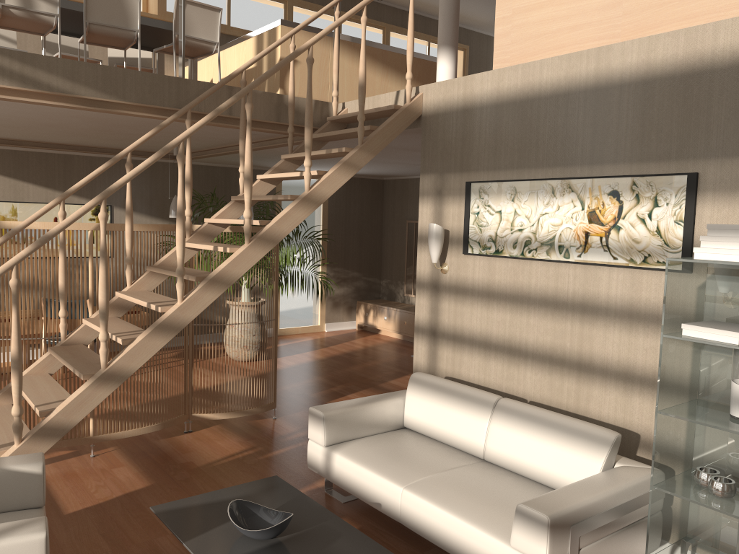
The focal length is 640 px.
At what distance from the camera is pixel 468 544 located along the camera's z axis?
2857 mm

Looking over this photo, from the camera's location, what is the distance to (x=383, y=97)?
16.3ft

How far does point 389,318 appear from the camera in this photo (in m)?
9.37

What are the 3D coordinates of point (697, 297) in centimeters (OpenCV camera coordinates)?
(142, 9, 277)

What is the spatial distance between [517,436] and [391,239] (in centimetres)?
691

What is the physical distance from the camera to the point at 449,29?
6201mm

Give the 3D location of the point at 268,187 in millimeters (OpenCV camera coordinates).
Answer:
(-782, -692, 4970)

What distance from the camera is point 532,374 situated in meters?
3.92

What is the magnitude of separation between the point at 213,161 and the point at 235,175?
1.77 ft

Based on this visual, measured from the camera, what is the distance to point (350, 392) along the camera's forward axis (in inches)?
251

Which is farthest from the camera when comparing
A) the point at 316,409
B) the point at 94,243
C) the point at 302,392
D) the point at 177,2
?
the point at 94,243

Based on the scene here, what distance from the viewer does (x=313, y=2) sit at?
919 centimetres

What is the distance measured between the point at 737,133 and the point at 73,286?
4.02 m

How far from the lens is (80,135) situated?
647 cm

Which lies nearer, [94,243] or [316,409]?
[316,409]

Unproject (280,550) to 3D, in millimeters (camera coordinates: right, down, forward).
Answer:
(-380, 1168, 2730)

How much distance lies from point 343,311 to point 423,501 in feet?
22.8

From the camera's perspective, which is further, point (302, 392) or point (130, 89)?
point (302, 392)

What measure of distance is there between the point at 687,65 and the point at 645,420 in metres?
1.80

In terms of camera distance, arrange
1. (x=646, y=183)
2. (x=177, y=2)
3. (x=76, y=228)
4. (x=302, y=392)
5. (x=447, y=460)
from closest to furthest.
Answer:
(x=646, y=183), (x=447, y=460), (x=76, y=228), (x=177, y=2), (x=302, y=392)

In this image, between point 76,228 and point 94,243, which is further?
point 94,243

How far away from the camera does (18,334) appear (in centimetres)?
317

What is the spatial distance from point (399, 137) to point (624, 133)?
2183 millimetres
